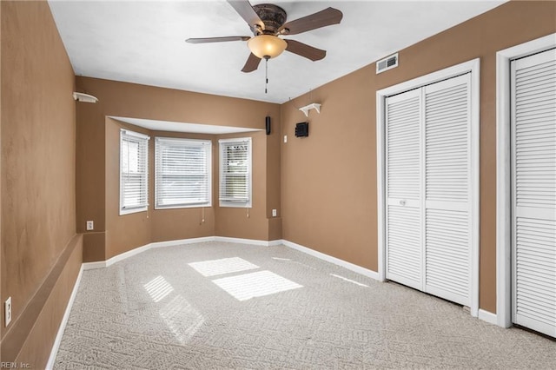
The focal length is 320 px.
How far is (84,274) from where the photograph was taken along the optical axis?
4148mm

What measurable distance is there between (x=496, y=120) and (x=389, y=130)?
124cm

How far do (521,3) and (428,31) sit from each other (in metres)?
0.78

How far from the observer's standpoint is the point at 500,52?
106 inches

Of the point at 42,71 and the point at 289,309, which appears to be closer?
the point at 42,71

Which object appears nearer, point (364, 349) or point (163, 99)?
point (364, 349)

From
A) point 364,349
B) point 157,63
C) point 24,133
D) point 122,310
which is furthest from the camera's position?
point 157,63

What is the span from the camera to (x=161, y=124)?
5293 millimetres

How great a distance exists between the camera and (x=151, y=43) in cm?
344

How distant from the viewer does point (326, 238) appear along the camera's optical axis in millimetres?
4918

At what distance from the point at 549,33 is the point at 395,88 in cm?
145

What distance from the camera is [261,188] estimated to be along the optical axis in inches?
236

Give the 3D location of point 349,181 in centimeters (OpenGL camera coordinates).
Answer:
(100, 5, -444)

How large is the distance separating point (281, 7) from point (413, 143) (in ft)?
6.57

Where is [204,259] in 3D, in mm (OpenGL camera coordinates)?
(-1142, -1155, -4961)

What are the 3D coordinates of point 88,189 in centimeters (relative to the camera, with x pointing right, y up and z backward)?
(-262, -7, -441)

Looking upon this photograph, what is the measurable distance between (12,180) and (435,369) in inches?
110

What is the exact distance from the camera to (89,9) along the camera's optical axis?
276 centimetres

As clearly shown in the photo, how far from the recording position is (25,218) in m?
1.93

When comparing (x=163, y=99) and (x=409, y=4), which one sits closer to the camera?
(x=409, y=4)

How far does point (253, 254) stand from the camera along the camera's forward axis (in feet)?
17.4

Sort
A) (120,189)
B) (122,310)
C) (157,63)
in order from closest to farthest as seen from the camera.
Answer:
1. (122,310)
2. (157,63)
3. (120,189)

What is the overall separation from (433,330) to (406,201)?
1447 millimetres
